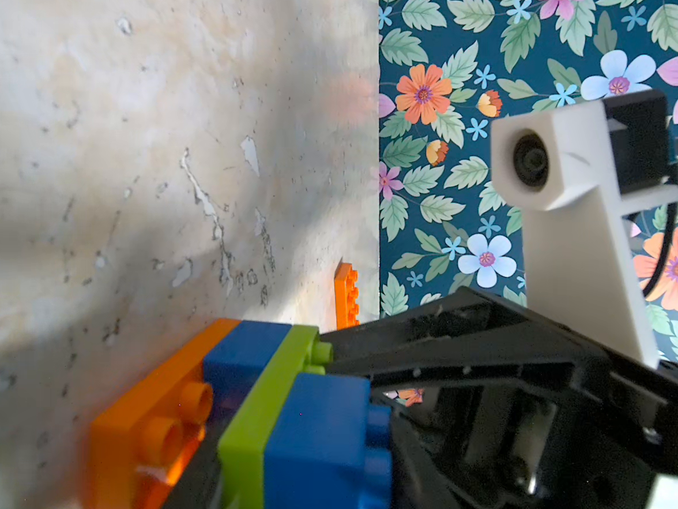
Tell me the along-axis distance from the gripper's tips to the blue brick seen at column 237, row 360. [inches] 0.7
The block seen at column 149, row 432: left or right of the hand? left
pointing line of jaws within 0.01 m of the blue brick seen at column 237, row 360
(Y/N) N.
